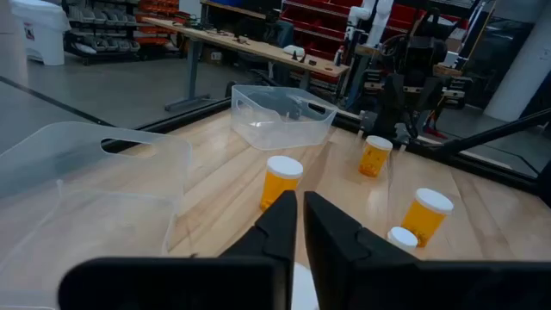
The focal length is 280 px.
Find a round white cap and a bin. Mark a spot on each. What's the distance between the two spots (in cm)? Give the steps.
Round white cap: at (380, 142), depth: about 49.7 cm
Bin: at (40, 17), depth: about 277.9 cm
Gap across the image: about 291.2 cm
Depth gap = 277.9 - 49.7 = 228.2 cm
Straight-line distance = sqrt(gap across the image^2 + depth gap^2) = sqrt(291.2^2 + 228.2^2) = 370.0 cm
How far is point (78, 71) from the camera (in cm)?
304.0
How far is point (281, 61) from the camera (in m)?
2.025
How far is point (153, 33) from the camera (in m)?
4.138
